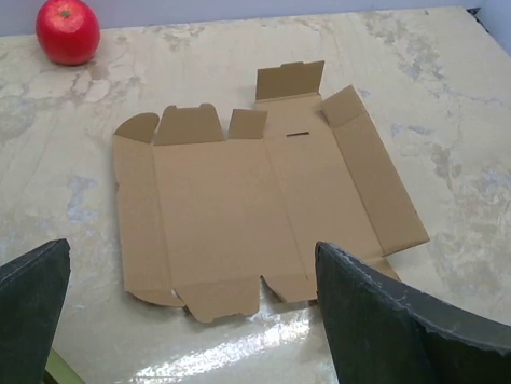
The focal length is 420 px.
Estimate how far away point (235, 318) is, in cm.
40.1
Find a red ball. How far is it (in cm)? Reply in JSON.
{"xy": [69, 35], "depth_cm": 49.1}
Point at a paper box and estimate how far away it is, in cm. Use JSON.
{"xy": [220, 213], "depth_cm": 46.0}
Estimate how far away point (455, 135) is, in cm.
59.4
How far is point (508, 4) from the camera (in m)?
0.775
